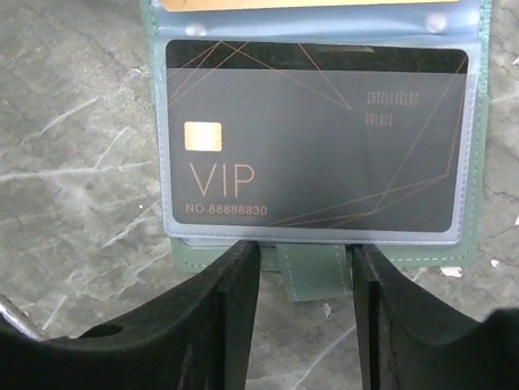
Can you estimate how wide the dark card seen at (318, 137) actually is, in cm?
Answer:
Looks like 5.5 cm.
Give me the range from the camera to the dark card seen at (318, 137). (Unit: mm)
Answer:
Close to 134 mm.
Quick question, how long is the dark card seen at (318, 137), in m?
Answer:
Around 0.088 m, longest side.
